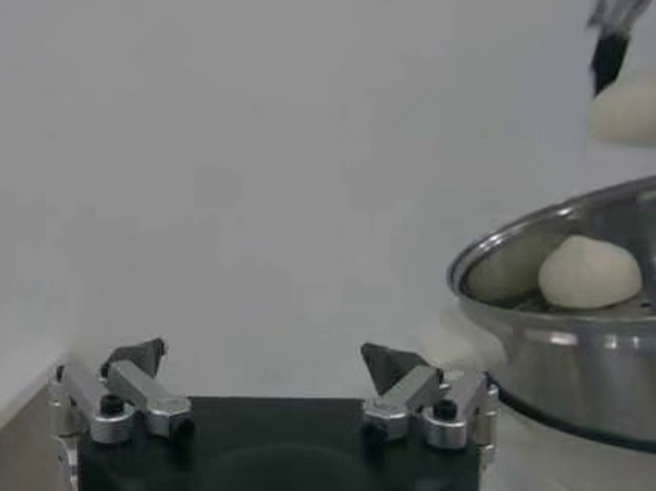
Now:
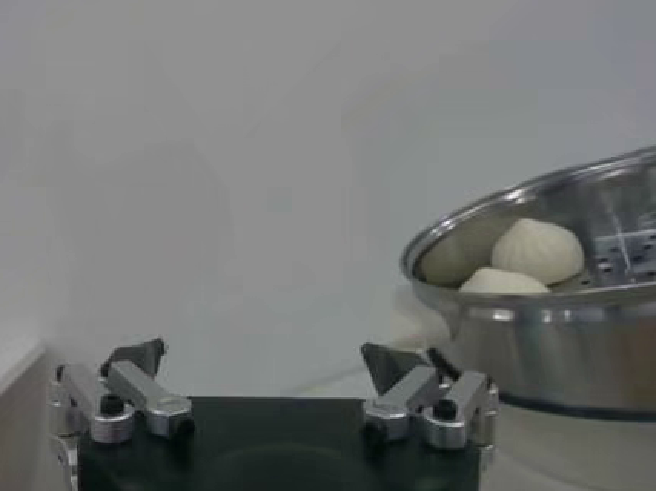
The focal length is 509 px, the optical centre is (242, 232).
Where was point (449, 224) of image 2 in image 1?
[497, 239]
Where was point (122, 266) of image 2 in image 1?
[149, 276]
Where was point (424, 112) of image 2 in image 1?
[463, 124]
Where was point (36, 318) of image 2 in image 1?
[61, 326]
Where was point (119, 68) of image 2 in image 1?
[151, 76]
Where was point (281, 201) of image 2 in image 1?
[313, 213]
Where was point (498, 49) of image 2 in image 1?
[541, 60]
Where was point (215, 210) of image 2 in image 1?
[246, 221]
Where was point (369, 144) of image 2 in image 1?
[405, 156]
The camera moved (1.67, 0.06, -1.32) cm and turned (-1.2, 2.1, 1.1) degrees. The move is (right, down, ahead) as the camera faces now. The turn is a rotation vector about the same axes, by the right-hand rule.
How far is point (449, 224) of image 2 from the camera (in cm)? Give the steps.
Same point in image 1: (497, 239)
Lens distortion: small
Without the rotation = (497, 239) rotated by (1.2, -2.1, -1.1) degrees = (474, 224)
Parallax in x = 474 - 449 = 25 px
Pixels from centre = 474 - 242 = 232 px
Depth = (focal length · move right - pixels from centre · move ahead) / parallax = (509 · 1.67 - 232 · (-1.32)) / 25 = (850.03 - (-306.24)) / 25 = 1156.27 / 25 = 46.3 cm
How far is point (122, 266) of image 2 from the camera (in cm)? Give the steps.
Same point in image 1: (149, 276)
Lens distortion: small
Without the rotation = (149, 276) rotated by (1.2, -2.1, -1.1) degrees = (131, 268)
Parallax in x = 131 - 122 = 9 px, too small to triangulate
Depth by eye ≈ 72.5 cm
